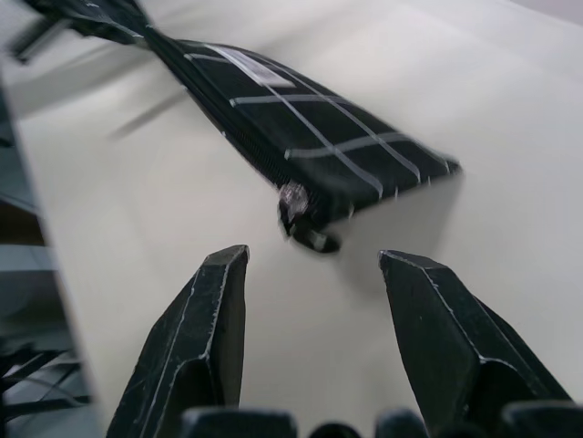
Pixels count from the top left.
Between the spot at (120, 214) and the spot at (465, 405), the nearer to the camera turns out to be the spot at (465, 405).
The spot at (486, 328) has a depth from the camera of 6.3 cm.
The actual distance between the spot at (120, 214) and the spot at (423, 385) is close to 22.2 cm.
Looking through the camera, the spot at (423, 385) is about 7.5 cm away.
The camera's distance to the spot at (488, 370) comes out to 6.0 cm.
